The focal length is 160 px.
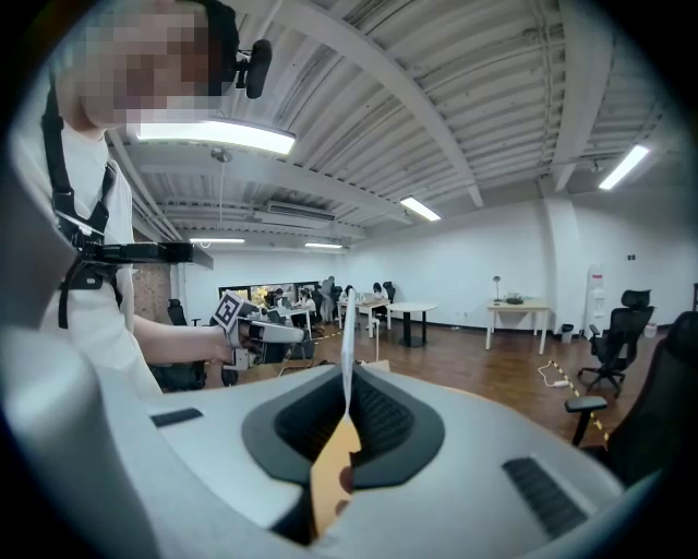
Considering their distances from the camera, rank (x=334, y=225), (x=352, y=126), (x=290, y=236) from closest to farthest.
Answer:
1. (x=352, y=126)
2. (x=334, y=225)
3. (x=290, y=236)

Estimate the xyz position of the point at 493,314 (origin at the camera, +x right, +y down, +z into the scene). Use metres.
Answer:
(3.096, 0.770, 2.756)

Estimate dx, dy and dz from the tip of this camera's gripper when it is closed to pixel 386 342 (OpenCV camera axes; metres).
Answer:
(0.846, 1.300, 3.203)

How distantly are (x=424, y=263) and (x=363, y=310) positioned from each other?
2.75 m

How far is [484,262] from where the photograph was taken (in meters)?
2.87

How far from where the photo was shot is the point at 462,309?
3.27m

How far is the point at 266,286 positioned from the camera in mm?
5289

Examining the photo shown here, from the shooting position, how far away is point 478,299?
3011 millimetres

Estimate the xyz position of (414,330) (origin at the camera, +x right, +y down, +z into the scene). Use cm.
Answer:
(166.9, 127.1, 377.4)

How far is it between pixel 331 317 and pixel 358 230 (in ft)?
9.82

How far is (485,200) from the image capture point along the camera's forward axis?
2.67 metres

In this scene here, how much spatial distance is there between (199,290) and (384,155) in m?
5.82

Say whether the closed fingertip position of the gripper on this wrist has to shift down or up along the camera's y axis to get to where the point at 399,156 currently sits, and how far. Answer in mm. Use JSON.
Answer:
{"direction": "up", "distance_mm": 1782}

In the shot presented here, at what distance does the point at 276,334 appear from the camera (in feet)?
0.94

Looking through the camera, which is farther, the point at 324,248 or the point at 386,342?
the point at 324,248

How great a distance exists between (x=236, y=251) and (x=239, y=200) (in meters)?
2.51

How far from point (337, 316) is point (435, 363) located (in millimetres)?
3713

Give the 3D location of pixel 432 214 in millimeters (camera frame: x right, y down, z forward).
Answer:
(1521, -1143, 2630)

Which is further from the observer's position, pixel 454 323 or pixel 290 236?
pixel 290 236

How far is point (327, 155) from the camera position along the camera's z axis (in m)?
1.90

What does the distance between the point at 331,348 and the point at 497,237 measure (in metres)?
4.18

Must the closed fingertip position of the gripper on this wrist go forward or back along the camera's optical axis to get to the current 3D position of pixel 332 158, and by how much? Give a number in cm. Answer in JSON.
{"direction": "forward", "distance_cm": 186.4}

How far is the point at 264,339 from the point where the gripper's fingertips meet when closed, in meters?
0.24

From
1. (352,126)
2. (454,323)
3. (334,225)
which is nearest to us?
(352,126)

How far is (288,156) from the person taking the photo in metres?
1.81

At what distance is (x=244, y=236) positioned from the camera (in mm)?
4543

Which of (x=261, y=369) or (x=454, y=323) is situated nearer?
(x=261, y=369)
